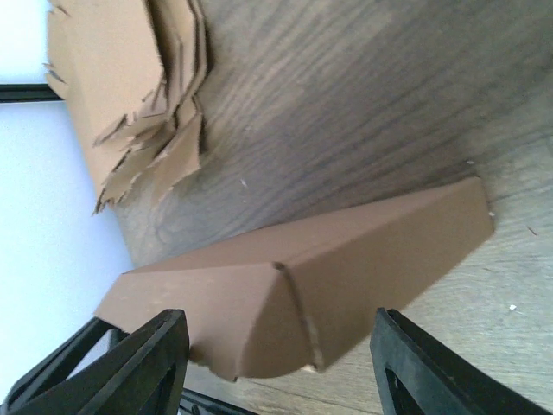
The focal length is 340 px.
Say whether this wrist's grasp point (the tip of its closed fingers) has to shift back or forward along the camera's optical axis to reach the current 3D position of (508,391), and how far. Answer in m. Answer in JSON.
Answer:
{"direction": "back", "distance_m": 0.040}

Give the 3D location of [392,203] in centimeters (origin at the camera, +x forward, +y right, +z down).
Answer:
(17.2, 6.0, -0.2)

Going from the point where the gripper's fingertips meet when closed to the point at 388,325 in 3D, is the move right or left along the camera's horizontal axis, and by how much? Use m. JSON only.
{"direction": "right", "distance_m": 0.027}

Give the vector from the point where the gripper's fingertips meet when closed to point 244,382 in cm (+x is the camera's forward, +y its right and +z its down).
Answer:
(34.6, -4.2, 19.6)

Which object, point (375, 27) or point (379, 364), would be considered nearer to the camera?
point (379, 364)

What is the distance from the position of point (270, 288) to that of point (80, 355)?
18.9 centimetres

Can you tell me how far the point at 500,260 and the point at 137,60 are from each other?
0.42 m

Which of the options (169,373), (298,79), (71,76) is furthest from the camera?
(71,76)

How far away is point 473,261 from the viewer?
18.0 centimetres

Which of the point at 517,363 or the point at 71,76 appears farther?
the point at 71,76

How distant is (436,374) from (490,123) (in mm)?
140

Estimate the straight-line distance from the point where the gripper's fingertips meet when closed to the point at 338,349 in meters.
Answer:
0.02

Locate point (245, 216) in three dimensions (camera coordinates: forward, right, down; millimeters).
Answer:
(339, -29, 9)

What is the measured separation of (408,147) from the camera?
0.19 m

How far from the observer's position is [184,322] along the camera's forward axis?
0.10m

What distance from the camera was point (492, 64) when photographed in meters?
0.15

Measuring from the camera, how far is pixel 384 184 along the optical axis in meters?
0.21

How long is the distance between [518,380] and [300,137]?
0.20 m

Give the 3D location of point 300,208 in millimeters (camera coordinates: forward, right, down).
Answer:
(275, 21, 1)

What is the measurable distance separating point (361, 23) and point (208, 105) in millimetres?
187

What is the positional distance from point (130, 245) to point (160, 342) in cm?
68.5

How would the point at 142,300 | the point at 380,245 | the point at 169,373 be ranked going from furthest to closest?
the point at 142,300
the point at 380,245
the point at 169,373

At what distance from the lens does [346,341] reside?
0.338 feet

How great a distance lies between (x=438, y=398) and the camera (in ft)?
0.21

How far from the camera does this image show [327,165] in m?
0.24

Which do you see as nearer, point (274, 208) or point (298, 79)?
point (298, 79)

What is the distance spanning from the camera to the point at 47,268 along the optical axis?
68.9 centimetres
